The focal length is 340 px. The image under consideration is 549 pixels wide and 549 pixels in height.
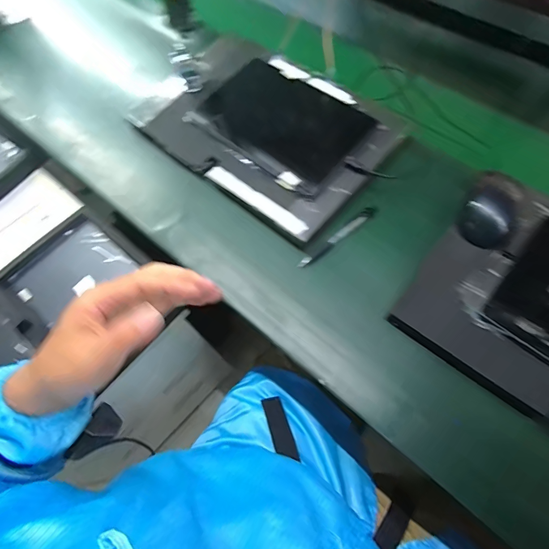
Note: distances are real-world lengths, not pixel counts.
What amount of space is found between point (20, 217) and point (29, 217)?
1.6 cm

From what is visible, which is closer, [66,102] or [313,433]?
[313,433]

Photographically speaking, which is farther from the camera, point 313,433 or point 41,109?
point 41,109

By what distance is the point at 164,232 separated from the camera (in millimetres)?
510

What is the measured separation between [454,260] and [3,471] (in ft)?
1.68

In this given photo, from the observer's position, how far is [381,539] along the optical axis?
0.47m

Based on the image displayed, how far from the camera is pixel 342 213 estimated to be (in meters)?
0.48

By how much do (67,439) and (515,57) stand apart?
3.073ft

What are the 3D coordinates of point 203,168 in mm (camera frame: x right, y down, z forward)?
(-106, -160, 517)

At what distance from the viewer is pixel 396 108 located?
537 millimetres

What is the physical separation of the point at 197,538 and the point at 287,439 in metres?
0.24

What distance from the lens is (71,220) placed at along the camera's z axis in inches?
24.79

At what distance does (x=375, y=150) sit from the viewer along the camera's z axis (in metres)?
0.49

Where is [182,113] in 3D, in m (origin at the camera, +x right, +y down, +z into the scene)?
(-0.149, -0.261, 0.555)

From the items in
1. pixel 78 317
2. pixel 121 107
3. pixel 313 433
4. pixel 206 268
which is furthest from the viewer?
pixel 121 107

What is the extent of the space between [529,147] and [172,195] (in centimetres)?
66.3

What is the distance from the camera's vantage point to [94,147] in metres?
0.57

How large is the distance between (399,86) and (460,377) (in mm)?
488

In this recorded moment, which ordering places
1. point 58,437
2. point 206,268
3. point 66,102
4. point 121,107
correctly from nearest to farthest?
point 58,437 < point 206,268 < point 121,107 < point 66,102

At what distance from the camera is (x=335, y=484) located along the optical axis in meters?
0.48

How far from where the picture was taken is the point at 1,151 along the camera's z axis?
0.73m

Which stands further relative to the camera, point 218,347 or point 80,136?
point 218,347

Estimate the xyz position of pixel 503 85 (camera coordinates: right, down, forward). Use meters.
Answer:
(0.467, -0.385, 0.697)
